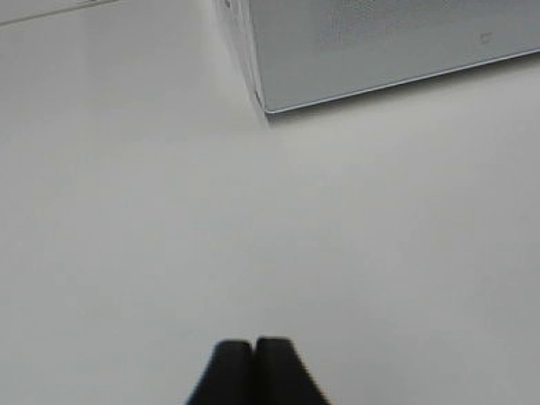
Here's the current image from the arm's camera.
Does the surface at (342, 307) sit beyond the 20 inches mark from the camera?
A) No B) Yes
A

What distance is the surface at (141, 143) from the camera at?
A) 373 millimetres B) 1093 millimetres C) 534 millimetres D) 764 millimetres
C

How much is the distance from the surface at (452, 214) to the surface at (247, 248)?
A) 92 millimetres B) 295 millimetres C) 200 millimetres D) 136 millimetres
D

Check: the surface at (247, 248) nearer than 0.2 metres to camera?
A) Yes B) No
B

